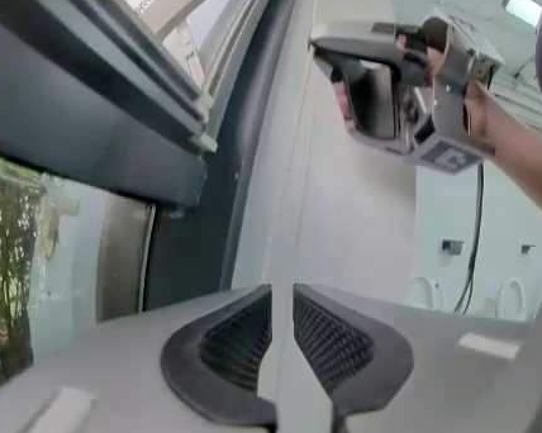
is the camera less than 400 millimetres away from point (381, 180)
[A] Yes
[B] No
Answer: A
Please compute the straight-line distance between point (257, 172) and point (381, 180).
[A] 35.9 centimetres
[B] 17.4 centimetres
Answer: B
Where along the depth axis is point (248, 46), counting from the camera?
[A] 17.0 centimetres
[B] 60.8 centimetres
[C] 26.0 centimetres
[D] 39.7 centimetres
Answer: C
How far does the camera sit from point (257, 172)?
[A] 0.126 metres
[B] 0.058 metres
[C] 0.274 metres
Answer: C
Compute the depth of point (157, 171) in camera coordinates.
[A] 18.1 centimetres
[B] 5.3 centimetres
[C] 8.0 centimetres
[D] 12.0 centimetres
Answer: A
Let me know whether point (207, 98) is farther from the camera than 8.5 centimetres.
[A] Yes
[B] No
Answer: A
